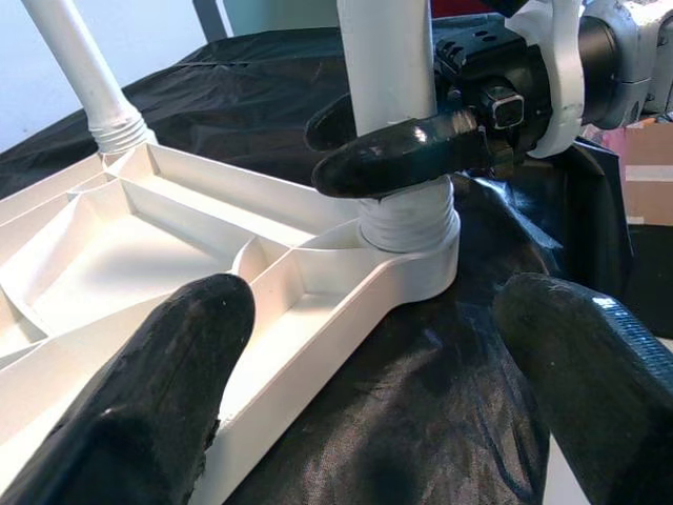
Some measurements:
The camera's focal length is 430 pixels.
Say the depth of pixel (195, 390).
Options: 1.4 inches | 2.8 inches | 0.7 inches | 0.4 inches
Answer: 2.8 inches
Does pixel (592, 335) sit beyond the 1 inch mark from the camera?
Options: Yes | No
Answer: Yes
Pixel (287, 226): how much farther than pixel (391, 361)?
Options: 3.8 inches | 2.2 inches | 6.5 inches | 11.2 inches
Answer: 3.8 inches
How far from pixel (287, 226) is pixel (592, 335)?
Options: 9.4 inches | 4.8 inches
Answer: 9.4 inches
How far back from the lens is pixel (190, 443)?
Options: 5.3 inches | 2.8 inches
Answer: 2.8 inches
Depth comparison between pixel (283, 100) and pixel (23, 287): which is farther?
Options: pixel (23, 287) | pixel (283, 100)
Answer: pixel (283, 100)
